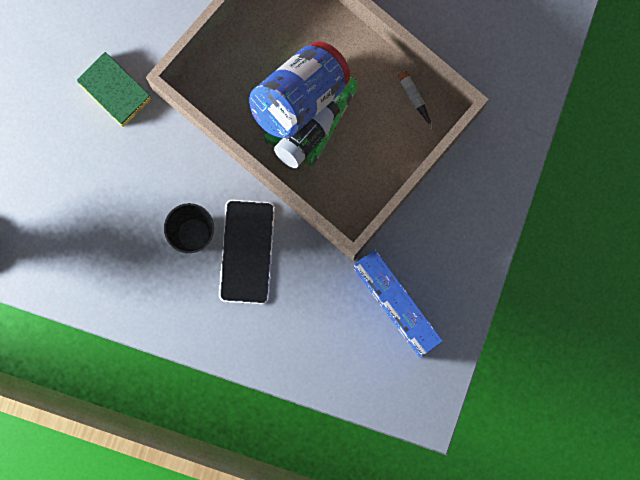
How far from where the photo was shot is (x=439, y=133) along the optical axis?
120.37 inches

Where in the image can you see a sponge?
(114, 89)

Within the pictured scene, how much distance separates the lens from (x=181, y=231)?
304.5 cm

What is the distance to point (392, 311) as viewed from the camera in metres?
2.94

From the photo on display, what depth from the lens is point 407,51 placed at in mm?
3014

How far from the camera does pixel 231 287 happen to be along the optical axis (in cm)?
303.4

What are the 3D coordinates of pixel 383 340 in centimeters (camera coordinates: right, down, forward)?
(9.5, 15.1, 303.5)

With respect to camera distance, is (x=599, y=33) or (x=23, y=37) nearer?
(x=23, y=37)

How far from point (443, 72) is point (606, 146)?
34.40 inches

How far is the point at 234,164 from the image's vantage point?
305.7cm

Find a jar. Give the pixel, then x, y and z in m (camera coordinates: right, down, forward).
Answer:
(299, 89), at (-0.029, -0.213, 2.865)

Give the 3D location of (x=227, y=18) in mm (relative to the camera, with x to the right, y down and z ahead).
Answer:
(-140, -336, 3072)

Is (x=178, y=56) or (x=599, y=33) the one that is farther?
(x=599, y=33)

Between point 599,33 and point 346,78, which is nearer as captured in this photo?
point 346,78

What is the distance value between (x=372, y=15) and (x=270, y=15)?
0.598ft

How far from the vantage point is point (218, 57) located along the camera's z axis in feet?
10.06

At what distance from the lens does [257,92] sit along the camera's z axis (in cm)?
287.0

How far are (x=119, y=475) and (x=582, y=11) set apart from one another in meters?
1.25

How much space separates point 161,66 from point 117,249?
0.965 ft
